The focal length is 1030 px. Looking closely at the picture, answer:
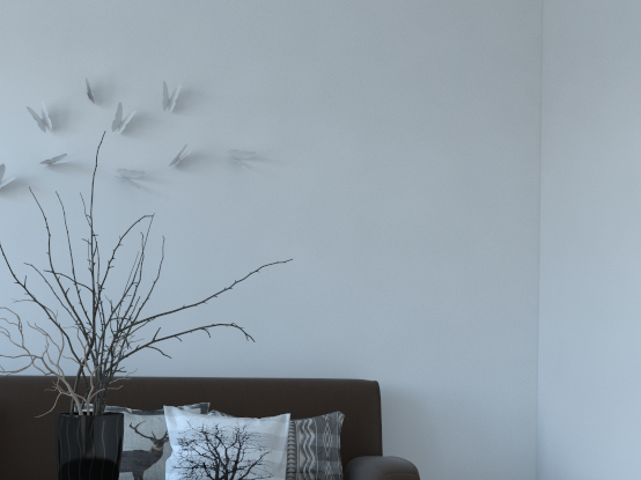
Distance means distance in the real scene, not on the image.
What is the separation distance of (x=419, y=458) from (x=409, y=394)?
27cm

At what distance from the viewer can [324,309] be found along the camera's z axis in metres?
4.27

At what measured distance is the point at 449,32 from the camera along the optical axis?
14.8 ft

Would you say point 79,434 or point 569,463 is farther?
point 569,463

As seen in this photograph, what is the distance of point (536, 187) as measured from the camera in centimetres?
451

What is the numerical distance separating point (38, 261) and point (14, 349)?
1.16ft

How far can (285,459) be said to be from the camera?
12.0 feet

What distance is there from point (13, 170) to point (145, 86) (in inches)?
24.2

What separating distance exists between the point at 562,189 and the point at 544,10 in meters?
0.85

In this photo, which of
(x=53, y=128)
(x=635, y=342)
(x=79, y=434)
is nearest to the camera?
(x=79, y=434)

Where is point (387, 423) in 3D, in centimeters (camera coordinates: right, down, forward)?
(28, 78, 428)

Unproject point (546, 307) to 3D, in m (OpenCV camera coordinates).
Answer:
(0.98, 0.29, 4.37)

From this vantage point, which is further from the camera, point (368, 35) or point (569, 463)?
point (368, 35)

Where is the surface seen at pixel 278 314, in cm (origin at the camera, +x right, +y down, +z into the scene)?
(-17, 31, 423)

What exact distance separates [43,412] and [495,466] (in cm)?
189

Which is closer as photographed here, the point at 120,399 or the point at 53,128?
the point at 120,399

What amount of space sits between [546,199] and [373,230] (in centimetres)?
78

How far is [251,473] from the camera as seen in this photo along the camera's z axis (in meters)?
3.55

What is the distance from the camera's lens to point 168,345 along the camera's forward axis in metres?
4.13

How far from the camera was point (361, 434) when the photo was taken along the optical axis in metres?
3.97

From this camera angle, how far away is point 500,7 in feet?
15.0

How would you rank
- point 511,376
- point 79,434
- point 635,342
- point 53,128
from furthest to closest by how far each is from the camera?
point 511,376 > point 53,128 > point 635,342 > point 79,434

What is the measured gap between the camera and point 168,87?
4237 mm
